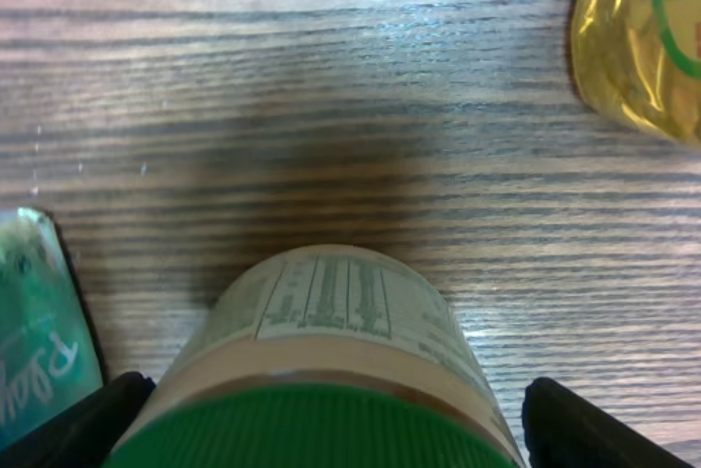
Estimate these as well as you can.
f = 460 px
Q: Say whether the green-lidded jar near 325,319 is less than 50 millimetres from the pincer tips. Yes or no?
A: Yes
Q: I want to know the distance between the gripper fingertips and the yellow wrapper near 693,65. A rough figure will do.
A: 84 millimetres
